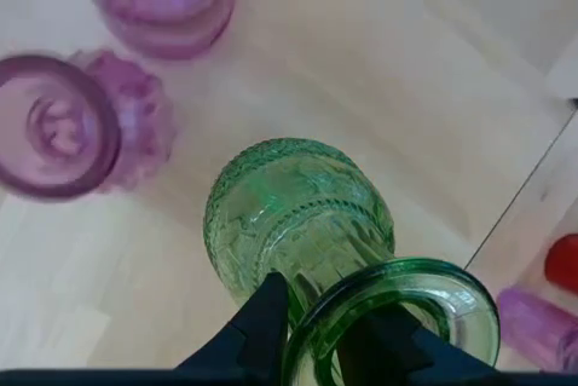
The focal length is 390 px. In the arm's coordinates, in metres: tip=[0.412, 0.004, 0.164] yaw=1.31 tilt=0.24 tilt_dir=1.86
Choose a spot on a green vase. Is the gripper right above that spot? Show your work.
Green vase: at (299, 219)
Going straight down, the gripper lands at: (308, 289)
Gap right in the image ~ 0.002 m
Gap up in the image ~ 0.016 m
Image right, in the arm's axes = (cos(yaw), sin(yaw)) = (cos(1.31), sin(1.31)) = (0.258, 0.966)
Image up, in the arm's axes = (-sin(yaw), cos(yaw)) = (-0.966, 0.258)
Move = gap right * image right + gap up * image up = 0.002 * (0.258, 0.966) + 0.016 * (-0.966, 0.258) = (-0.015, 0.006) m
Goal = tip + move = (0.412, 0.004) + (-0.015, 0.006) = (0.397, 0.010) m
Distance to move = sqrt((-0.015)**2 + 0.006**2) = 0.016 m
Lined up (within 0.02 m)? 0.016 < 0.02, so yes
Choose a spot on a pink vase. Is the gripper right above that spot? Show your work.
Pink vase: at (169, 29)
Going straight down, the gripper lands at: (308, 289)
Gap right in the image ~ -0.038 m
Gap up in the image ~ 0.093 m
Image right, in the arm's axes = (cos(yaw), sin(yaw)) = (cos(1.31), sin(1.31)) = (0.258, 0.966)
Image up, in the arm's axes = (-sin(yaw), cos(yaw)) = (-0.966, 0.258)
Move = gap right * image right + gap up * image up = -0.038 * (0.258, 0.966) + 0.093 * (-0.966, 0.258) = (-0.100, -0.013) m
Goal = tip + move = (0.412, 0.004) + (-0.100, -0.013) = (0.312, -0.009) m
Distance to move = sqrt((-0.100)**2 + (-0.013)**2) = 0.101 m
Lined up (within 0.02 m)? 0.101 >= 0.02, so no
